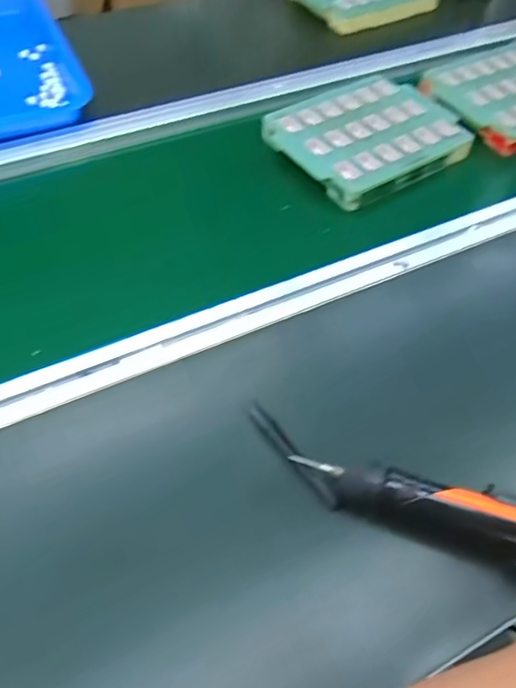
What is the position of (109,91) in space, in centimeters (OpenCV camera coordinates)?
(-35.0, -59.7, 129.8)

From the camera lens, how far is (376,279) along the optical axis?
55.1 centimetres

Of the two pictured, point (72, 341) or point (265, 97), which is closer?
point (72, 341)

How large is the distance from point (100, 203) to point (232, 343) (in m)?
0.250

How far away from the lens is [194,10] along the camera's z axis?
3.895 ft

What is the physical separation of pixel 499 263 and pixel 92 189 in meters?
0.462

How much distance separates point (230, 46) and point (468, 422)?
963mm

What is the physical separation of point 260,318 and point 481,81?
489 mm

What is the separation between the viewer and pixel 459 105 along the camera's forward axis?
0.725 metres

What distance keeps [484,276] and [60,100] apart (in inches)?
22.68

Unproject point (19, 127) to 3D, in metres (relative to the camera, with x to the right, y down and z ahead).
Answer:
(-0.301, -0.274, 0.695)

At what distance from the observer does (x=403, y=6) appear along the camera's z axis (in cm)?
86.3

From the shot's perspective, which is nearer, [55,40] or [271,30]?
[55,40]

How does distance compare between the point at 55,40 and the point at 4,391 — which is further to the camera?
the point at 55,40

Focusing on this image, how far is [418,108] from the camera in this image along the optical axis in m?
0.716

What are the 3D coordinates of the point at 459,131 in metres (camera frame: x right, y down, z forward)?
(0.252, -0.266, 0.687)

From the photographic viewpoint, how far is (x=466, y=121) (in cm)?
70.4

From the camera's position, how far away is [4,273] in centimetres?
59.2

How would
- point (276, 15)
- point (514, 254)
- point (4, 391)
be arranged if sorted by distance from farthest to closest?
point (276, 15), point (514, 254), point (4, 391)

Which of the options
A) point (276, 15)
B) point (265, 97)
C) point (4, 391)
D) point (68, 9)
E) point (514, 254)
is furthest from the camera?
point (68, 9)

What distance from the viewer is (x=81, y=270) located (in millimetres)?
627

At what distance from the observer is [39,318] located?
0.614m

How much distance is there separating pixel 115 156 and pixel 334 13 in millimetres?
463
